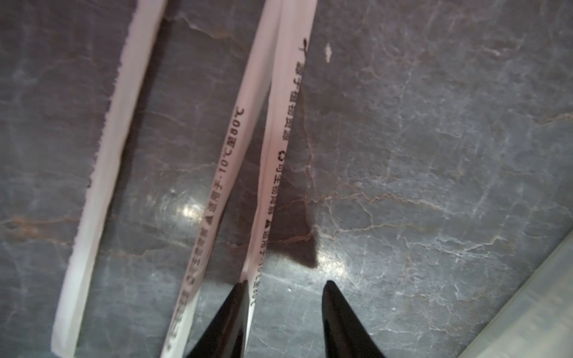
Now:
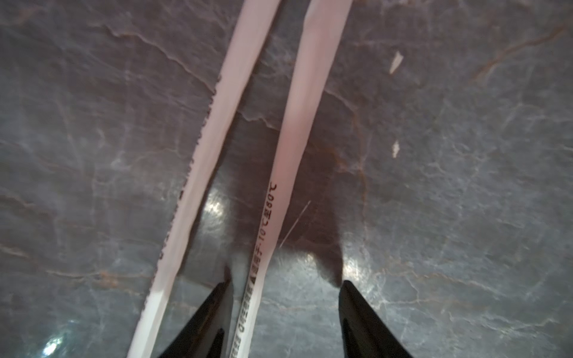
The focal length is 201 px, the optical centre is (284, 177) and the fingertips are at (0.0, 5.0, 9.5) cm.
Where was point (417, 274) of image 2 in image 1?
[368, 196]
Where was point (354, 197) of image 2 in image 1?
[294, 110]
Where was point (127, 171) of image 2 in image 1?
[34, 85]
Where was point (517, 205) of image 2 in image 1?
[452, 113]
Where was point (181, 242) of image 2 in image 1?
[112, 165]
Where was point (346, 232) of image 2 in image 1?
[289, 150]
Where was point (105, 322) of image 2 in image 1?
[27, 285]
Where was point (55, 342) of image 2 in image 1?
out of view
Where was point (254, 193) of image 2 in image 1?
[187, 109]
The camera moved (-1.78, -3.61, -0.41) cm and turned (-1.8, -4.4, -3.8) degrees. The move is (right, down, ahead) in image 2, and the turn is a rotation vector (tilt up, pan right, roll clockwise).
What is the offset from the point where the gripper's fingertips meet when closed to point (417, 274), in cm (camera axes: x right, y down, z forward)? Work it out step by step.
In image 1: (368, 196)
Lens distortion: small
With the camera's turn undone = (368, 196) rotated by (1.8, 4.4, 3.8) degrees = (385, 196)
Shift in y = 196 - 274 = -78 px
Pixels from centre = 196 - 177 = 19 px
Depth = (focal length * move down - pixels from centre * move ahead) / shift = (201 * (-3.61) - 19 * (-0.41)) / (-78) = (-725.61 - (-7.79)) / (-78) = -717.82 / (-78) = 9.2 cm
Right of the camera: about 6.1 cm
Down from the camera: about 4.2 cm
Offset = (right, down, depth) - fingertips = (6.1, 4.2, 9.2) - (0.0, 5.0, 9.5) = (6.1, -0.8, -0.3) cm
Would the fingertips close on that exact spot? no
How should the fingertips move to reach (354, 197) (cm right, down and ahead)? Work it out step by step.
In image 1: (294, 110)
Lens distortion: small
With the camera's turn undone = (294, 110) rotated by (1.8, 4.4, 3.8) degrees = (314, 104)
Shift in y = 104 - 197 = -93 px
Pixels from centre = 104 - 177 = -73 px
Depth = (focal length * move down - pixels from centre * move ahead) / shift = (201 * (-3.61) - (-73) * (-0.41)) / (-93) = (-725.61 - 29.93) / (-93) = -755.54 / (-93) = 8.1 cm
Right of the camera = (x - centre x) * depth / focal length = (354 - 284) * 8.1 / 201 = 2.8 cm
Down from the camera = (y - centre y) * depth / focal length = (197 - 177) * 8.1 / 201 = 0.8 cm
Offset = (right, down, depth) - fingertips = (2.8, 0.8, 8.1) - (0.0, 5.0, 9.5) = (2.8, -4.2, -1.4) cm
Would the fingertips close on that exact spot? no
